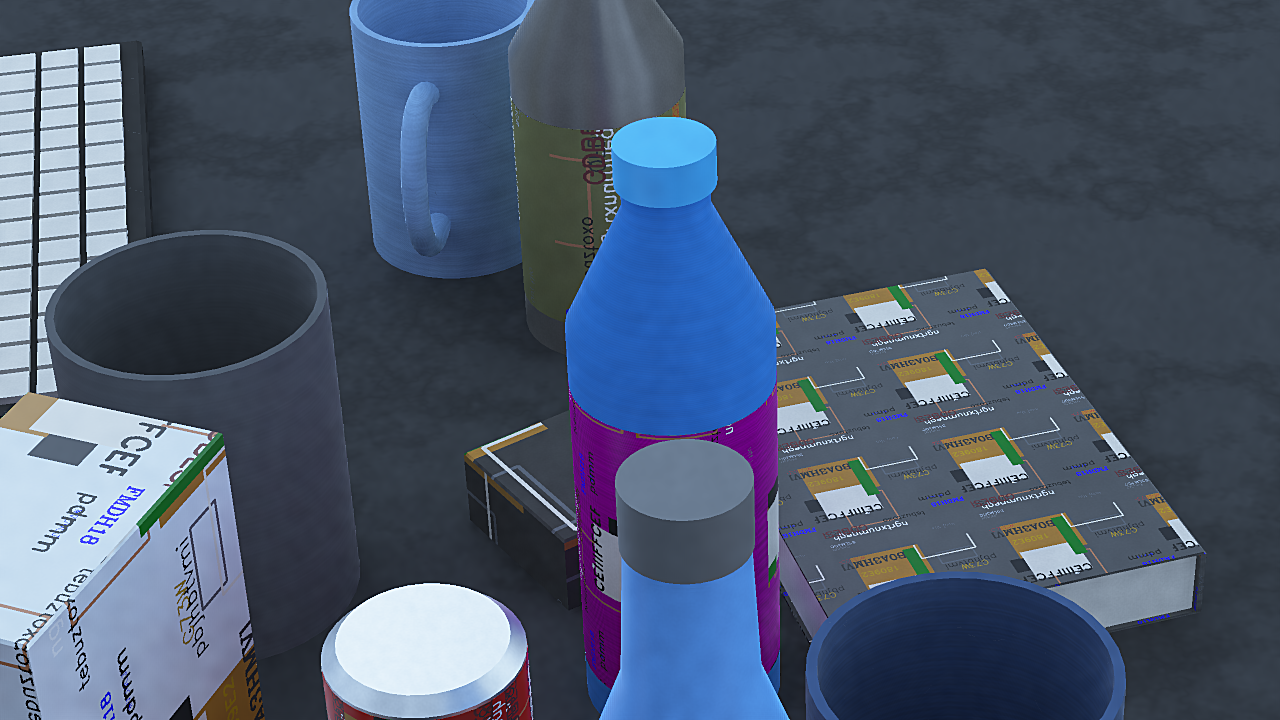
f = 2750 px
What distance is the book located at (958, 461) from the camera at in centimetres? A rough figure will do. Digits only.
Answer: 95
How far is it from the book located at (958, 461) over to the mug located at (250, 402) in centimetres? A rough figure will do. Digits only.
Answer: 25
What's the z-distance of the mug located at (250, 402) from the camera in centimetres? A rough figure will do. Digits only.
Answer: 86
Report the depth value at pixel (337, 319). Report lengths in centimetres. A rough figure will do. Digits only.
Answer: 108
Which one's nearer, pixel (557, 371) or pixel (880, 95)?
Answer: pixel (557, 371)
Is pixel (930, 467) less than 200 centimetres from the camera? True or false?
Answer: True.
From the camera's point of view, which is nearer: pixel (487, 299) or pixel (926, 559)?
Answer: pixel (926, 559)
